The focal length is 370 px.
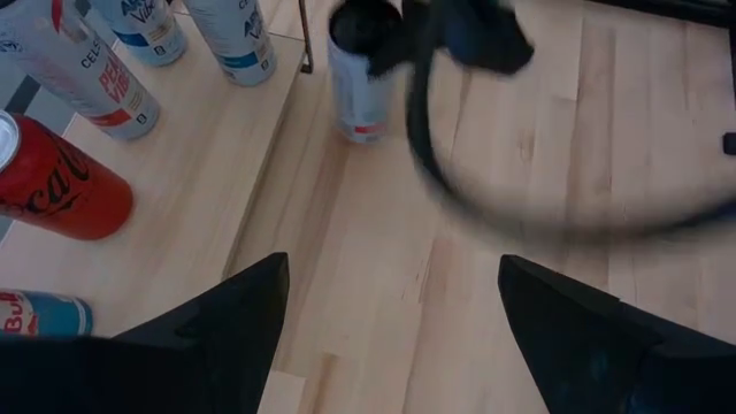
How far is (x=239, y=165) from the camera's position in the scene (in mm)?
360

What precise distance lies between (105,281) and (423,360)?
296 millimetres

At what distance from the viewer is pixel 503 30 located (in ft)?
0.580

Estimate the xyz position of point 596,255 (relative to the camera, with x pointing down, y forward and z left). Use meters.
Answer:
(0.048, 0.393, -0.240)

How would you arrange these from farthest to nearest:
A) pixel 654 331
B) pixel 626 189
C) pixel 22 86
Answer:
pixel 22 86, pixel 626 189, pixel 654 331

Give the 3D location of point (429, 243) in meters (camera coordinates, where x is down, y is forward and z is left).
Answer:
(0.034, 0.390, -0.061)

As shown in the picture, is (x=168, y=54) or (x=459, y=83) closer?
(x=168, y=54)

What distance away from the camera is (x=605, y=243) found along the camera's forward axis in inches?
15.65

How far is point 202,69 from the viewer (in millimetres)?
391

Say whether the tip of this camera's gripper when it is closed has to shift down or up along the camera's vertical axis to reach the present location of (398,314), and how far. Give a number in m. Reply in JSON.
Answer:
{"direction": "down", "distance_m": 0.083}

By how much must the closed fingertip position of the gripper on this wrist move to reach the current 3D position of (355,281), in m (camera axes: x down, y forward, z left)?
(0.052, 0.265, 0.025)

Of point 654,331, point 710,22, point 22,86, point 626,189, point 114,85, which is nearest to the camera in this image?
point 654,331

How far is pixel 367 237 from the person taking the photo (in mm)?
389

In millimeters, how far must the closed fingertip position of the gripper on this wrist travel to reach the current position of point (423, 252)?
281

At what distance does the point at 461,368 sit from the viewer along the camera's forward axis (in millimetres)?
354

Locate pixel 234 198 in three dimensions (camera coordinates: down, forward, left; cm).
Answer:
(-1.2, 35.0, 12.9)

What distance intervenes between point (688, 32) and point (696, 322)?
0.378m

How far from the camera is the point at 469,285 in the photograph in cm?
37.8

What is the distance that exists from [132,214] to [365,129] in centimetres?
23.1

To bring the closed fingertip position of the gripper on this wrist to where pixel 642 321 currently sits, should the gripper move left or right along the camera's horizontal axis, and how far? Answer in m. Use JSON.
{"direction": "right", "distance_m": 0.040}

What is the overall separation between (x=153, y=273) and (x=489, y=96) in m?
0.405

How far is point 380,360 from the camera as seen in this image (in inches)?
13.91

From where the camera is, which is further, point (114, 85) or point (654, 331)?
point (114, 85)

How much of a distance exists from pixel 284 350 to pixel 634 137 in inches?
18.12

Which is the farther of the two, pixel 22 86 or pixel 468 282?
pixel 22 86

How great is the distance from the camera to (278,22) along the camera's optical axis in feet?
1.535

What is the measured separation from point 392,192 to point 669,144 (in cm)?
33.8
